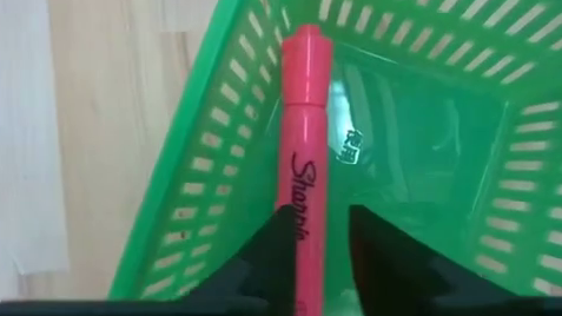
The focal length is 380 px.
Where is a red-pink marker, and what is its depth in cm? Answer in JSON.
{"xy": [303, 162], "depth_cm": 10.3}
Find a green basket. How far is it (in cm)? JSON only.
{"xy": [424, 139], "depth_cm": 14.5}
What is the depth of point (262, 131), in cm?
14.1
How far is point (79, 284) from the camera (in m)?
0.14
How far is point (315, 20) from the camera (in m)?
0.13
